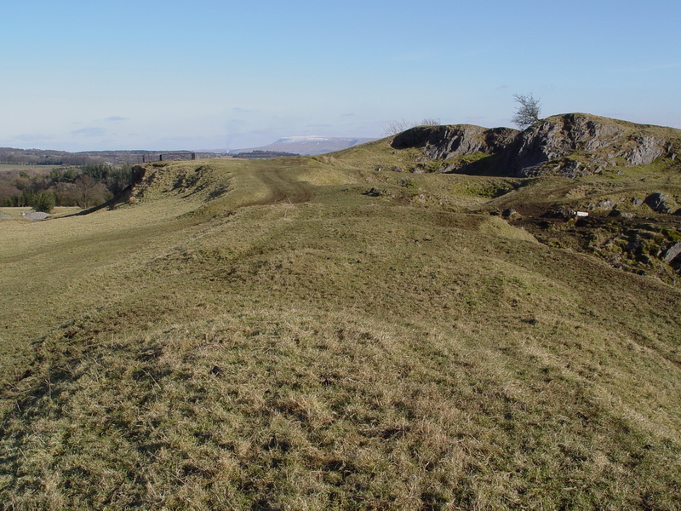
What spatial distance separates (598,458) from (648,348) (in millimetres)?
10623

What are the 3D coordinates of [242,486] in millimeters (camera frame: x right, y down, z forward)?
(-1495, 3515, 6285)

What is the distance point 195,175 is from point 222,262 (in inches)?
1622

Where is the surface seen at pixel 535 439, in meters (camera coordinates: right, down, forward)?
(3.45, 3.25, 7.32)

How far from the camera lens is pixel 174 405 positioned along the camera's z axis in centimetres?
816

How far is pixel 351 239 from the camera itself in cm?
2377

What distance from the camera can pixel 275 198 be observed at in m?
41.4

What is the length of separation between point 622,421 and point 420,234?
17.4m

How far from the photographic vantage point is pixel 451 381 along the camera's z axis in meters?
9.24

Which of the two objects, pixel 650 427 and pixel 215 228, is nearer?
pixel 650 427

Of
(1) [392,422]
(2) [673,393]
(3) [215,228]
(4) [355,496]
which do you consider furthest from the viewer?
(3) [215,228]

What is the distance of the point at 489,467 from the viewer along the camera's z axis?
21.4ft

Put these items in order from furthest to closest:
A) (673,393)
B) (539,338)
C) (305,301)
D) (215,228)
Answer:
(215,228)
(305,301)
(539,338)
(673,393)

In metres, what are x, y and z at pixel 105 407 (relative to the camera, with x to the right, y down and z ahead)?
(-4.78, 3.10, 8.42)

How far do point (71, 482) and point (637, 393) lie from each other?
12.9 m

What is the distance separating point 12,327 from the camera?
16.6 meters

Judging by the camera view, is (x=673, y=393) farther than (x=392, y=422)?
Yes

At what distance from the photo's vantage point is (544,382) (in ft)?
31.9

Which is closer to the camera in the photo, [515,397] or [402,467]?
[402,467]

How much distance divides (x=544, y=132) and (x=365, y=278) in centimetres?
6703

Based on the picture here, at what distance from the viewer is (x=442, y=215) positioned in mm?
30078

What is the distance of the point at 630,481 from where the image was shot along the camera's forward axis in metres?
6.43

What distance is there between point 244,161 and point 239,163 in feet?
18.5
